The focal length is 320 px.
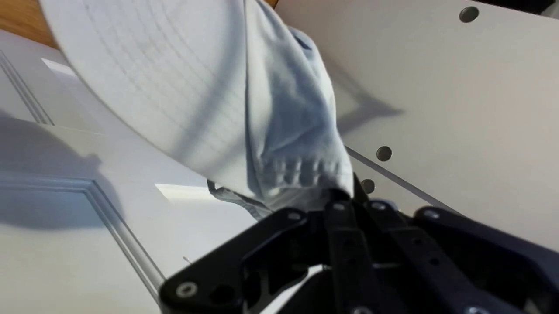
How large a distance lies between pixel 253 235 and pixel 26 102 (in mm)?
637

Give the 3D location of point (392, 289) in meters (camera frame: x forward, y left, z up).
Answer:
(0.087, -0.030, -0.036)

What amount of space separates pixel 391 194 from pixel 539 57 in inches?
24.40

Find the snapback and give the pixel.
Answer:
(209,92)

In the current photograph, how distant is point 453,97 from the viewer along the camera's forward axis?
1.088 metres

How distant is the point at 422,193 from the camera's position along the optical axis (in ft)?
3.774

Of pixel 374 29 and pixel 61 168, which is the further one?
pixel 374 29

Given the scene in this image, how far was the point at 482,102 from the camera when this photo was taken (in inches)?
40.82

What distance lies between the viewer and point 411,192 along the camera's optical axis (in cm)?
117.5

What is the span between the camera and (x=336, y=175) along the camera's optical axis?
0.149 meters

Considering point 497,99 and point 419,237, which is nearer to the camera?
point 419,237

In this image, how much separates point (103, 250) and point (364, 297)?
1.159 feet

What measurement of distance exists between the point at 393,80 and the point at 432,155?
0.312 m

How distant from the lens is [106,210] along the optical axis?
0.401 metres

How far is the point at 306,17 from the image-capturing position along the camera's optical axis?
1432mm

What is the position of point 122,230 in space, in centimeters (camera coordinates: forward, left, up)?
(38.5, 19.1, -8.6)

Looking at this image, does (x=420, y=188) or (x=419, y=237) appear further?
(x=420, y=188)

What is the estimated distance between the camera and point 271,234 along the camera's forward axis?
109 mm
